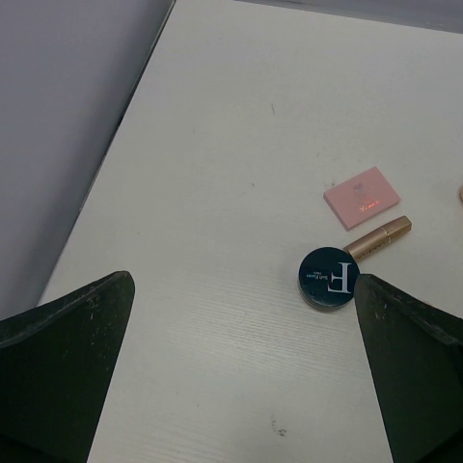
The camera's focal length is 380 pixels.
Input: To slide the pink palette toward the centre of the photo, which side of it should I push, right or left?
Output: right
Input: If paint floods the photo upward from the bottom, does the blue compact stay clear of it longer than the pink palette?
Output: no
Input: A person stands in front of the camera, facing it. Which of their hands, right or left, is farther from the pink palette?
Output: right
